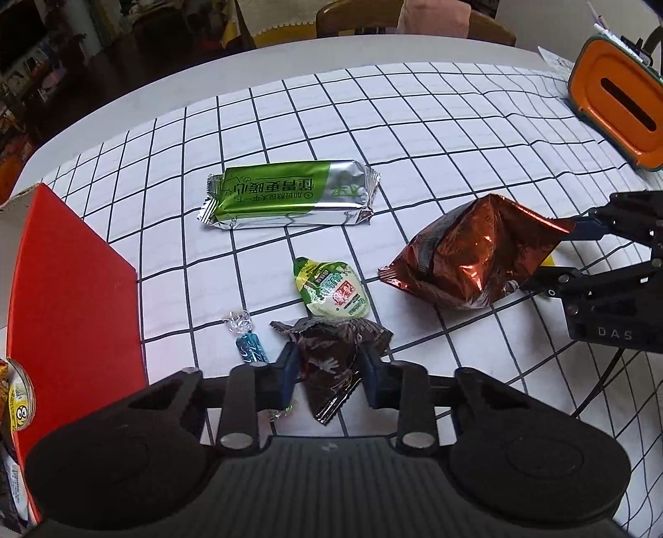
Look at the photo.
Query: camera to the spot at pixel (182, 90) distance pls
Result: 30.8 cm
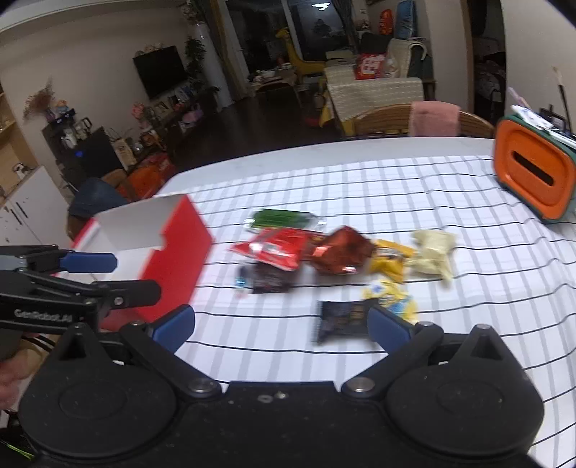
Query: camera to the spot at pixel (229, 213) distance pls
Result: 52.5 cm
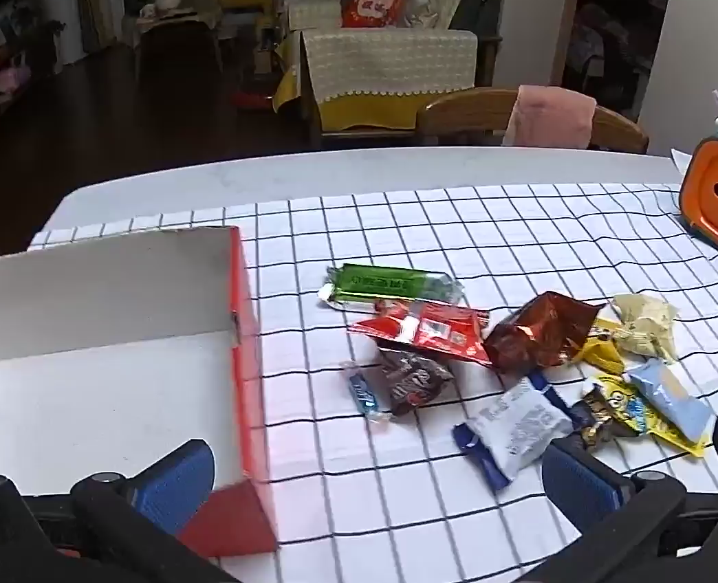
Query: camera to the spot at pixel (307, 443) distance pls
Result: 35.9 cm
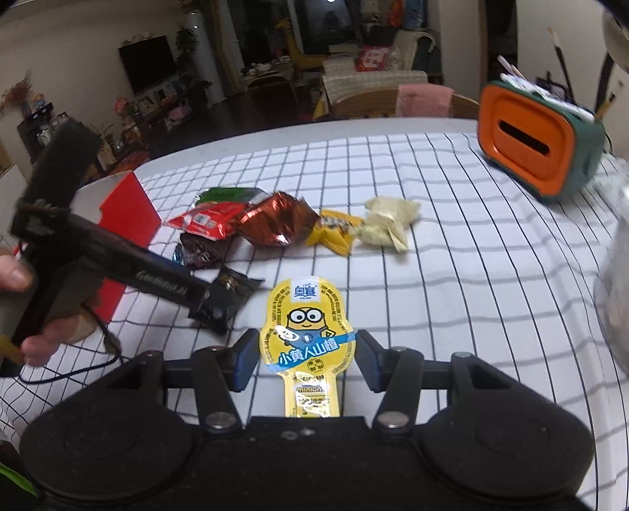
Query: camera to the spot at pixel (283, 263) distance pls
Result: 32.9 cm
